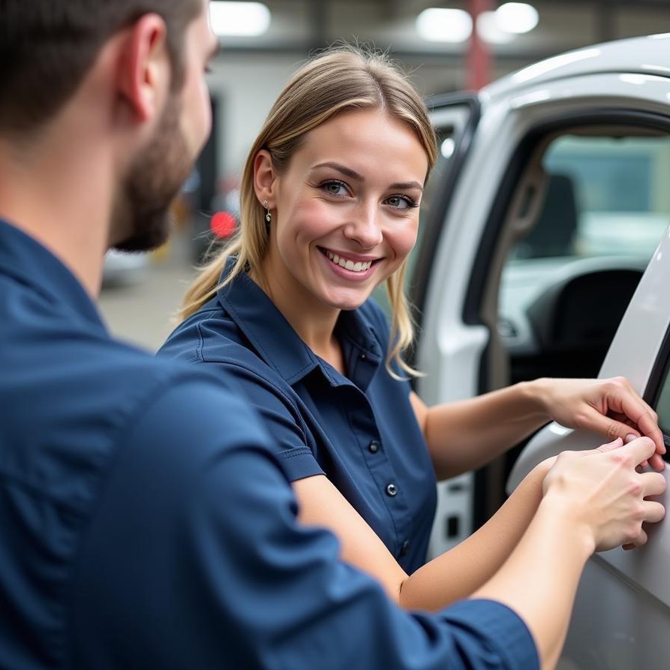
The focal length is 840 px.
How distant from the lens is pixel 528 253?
405 cm

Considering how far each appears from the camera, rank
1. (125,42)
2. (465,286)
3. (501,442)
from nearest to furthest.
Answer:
1. (125,42)
2. (501,442)
3. (465,286)

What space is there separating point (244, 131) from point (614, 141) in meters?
13.0

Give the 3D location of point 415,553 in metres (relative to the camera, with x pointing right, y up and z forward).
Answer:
(0.16, -0.44, 1.71)

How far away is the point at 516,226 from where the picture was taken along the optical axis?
2.44 meters

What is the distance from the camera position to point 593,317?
3.00 meters

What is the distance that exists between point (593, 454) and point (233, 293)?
69 centimetres

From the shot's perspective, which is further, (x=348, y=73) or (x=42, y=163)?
(x=348, y=73)

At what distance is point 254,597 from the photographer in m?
0.73

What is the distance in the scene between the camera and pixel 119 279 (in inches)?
441

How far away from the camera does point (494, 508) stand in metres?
2.39

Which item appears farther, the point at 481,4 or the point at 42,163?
the point at 481,4

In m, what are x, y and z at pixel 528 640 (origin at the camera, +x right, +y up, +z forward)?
(0.21, -0.33, 0.92)

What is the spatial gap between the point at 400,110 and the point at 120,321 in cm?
779

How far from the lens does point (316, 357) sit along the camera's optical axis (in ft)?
5.07

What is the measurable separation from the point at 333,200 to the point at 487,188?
920 millimetres

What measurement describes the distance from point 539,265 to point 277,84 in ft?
39.0

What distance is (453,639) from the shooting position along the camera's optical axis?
893mm

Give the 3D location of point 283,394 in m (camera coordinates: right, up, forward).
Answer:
(-0.09, -0.10, 1.40)

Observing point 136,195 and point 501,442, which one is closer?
point 136,195

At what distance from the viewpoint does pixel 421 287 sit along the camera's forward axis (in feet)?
8.19

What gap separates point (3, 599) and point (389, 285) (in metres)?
1.29

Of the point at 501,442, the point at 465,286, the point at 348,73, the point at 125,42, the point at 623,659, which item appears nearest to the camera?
the point at 125,42
